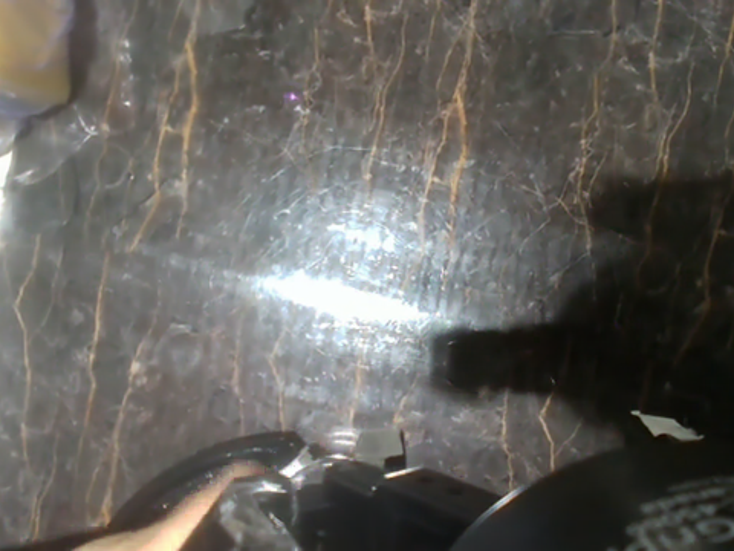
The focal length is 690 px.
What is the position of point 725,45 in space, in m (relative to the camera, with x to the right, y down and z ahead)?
(0.180, -0.115, 0.344)

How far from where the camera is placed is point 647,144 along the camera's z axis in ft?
1.147

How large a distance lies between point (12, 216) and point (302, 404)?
0.191m

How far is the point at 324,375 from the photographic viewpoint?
37.3cm

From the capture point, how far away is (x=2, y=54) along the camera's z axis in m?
0.327

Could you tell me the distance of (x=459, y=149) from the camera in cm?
36.1

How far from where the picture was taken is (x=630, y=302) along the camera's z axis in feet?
1.156

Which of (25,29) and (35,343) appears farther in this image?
(35,343)

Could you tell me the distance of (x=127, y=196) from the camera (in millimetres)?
383

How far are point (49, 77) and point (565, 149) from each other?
0.267 meters

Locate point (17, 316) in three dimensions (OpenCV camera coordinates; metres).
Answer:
(-0.194, 0.023, 0.393)

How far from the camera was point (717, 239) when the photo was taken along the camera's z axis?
0.346 m

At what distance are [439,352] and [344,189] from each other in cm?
10.0

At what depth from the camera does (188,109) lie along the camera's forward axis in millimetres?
378

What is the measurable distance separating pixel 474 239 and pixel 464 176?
1.31 inches

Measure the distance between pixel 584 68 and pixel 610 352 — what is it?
0.481ft

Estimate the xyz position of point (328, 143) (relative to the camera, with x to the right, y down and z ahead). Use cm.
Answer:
(-2.1, -7.0, 36.9)

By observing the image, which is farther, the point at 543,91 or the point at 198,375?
the point at 198,375

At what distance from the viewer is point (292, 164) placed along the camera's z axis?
0.372 meters

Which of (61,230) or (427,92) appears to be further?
(61,230)

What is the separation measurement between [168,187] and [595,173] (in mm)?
226
